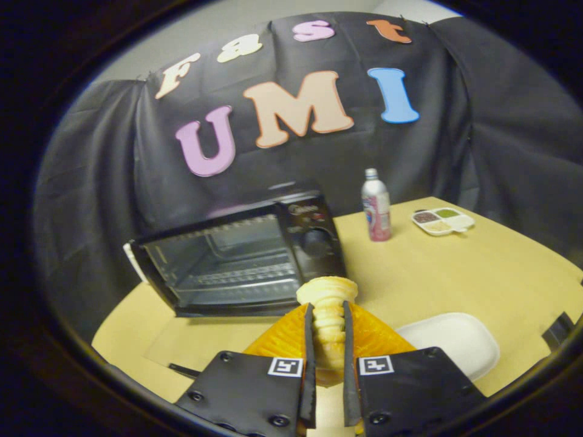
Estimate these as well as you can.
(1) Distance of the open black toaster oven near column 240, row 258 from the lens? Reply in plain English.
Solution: Judging by eye, the open black toaster oven near column 240, row 258 is 469 millimeters from the camera.
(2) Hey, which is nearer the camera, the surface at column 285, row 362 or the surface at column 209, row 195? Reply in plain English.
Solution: Between the surface at column 285, row 362 and the surface at column 209, row 195, the lens is nearest to the surface at column 285, row 362.
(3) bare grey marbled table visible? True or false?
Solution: False.
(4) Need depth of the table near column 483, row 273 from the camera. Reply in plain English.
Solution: Relative to the camera, the table near column 483, row 273 sits at a depth of 217 millimeters.
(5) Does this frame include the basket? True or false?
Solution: False.
